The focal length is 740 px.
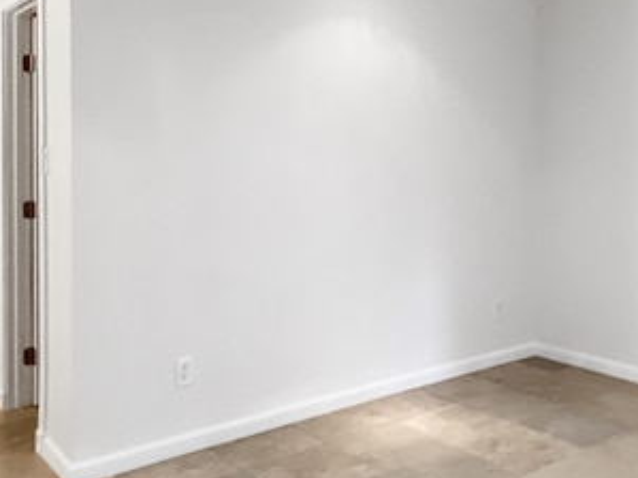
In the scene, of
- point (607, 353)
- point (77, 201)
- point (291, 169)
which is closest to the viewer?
point (77, 201)

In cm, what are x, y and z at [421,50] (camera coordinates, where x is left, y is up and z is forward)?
(-61, 111, 438)

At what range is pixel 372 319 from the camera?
424 cm

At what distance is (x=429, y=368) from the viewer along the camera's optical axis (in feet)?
14.9

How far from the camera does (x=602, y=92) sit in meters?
4.55

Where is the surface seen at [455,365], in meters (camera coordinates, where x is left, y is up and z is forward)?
(-0.88, -0.81, 4.67)

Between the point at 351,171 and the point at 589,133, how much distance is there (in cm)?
169

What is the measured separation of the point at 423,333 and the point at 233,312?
1.32 m

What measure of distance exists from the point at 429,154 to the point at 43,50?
6.96 ft

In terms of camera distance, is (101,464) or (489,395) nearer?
(101,464)

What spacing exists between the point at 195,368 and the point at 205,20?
1.61 m

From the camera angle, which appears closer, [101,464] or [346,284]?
[101,464]

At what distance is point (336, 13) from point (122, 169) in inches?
55.8

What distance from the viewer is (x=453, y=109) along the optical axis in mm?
4562

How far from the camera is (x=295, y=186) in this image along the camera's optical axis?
12.8 feet

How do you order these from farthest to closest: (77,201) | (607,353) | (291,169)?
1. (607,353)
2. (291,169)
3. (77,201)

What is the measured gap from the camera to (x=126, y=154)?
3.39 metres

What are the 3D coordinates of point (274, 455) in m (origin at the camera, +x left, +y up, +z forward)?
(0.20, -1.01, 3.51)

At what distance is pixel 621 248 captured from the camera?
14.7 feet

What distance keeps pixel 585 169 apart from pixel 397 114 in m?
1.36

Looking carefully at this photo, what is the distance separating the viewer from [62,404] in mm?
3408

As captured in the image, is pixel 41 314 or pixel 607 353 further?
pixel 607 353

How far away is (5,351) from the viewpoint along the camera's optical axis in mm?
4356
